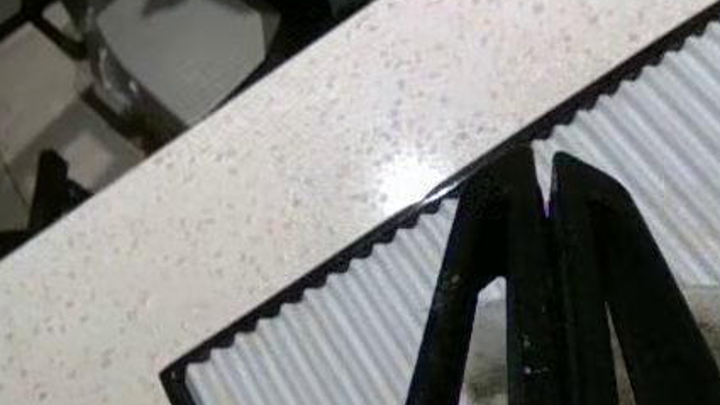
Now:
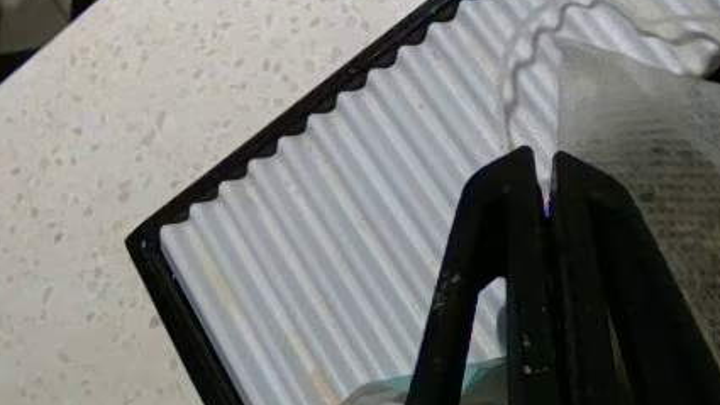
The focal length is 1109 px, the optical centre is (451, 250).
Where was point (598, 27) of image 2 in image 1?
hidden
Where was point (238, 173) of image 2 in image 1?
[246, 329]
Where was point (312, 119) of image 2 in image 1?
[306, 292]
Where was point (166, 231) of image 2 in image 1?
[190, 368]
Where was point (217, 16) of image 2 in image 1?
[202, 213]
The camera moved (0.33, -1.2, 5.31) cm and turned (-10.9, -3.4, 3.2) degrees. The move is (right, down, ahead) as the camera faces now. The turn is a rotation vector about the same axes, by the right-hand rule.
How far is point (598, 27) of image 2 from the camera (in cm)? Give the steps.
Same point in image 1: hidden, so can't triangulate
Depth ≈ 13.9 cm
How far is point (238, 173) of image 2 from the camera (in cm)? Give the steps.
Same point in image 1: (246, 329)
Lens distortion: small
Corrected for the turn = (246, 329) rotated by (10.9, 3.4, -3.2) degrees = (312, 127)
Disparity in x = 312 − 238 = 74 px
Pixels from centre = 312 − 451 = -139 px
Depth = (focal length × move right − pixels from centre × move ahead) / disparity = (1109 × 0.33 − (-139) × 5.31) / 74 = (365.97 − (-738.09)) / 74 = 1104.06 / 74 = 14.9 cm
